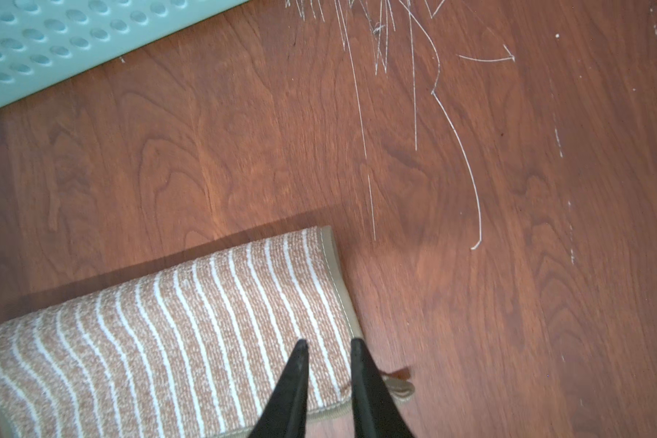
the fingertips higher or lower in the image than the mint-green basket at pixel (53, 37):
lower
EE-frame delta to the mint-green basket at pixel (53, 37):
left 18.6 centimetres / up 11.4 centimetres / forward 12.8 centimetres
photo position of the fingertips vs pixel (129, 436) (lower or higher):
higher
